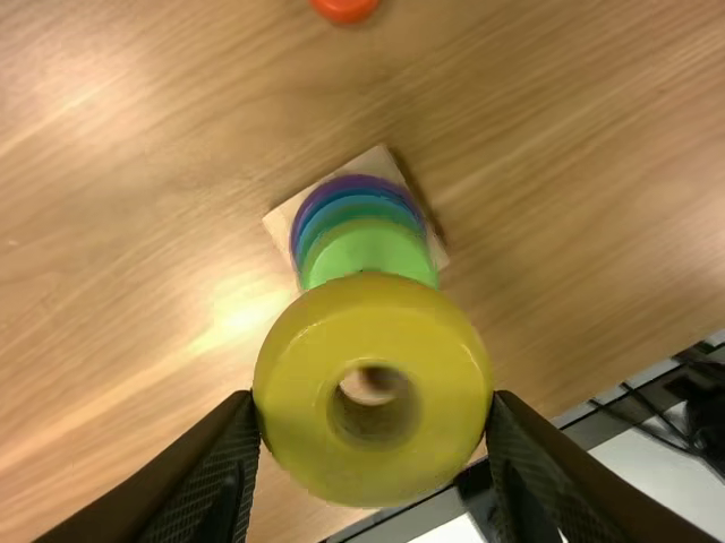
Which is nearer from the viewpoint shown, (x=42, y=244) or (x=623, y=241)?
(x=42, y=244)

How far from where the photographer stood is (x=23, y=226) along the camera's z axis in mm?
271

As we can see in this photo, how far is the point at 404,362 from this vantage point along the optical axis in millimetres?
85

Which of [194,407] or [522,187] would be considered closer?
[522,187]

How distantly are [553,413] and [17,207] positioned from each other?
38.3 cm

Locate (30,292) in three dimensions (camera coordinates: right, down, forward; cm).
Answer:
(-21.5, 1.5, 28.0)

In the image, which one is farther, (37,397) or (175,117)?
(37,397)

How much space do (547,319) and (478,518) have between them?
6.32 inches

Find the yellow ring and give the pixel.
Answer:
(375, 311)

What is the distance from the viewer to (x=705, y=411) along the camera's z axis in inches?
12.77

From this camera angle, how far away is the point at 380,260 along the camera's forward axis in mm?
164

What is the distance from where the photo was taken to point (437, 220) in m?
0.286

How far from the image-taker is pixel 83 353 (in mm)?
292

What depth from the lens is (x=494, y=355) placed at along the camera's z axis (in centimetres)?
31.1

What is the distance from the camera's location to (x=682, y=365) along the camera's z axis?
351mm

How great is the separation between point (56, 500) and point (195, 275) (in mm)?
200

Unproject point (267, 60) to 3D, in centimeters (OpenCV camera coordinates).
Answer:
(-5.8, -12.3, 25.9)

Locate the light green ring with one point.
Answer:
(368, 244)

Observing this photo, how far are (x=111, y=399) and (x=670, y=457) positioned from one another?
1.372 feet
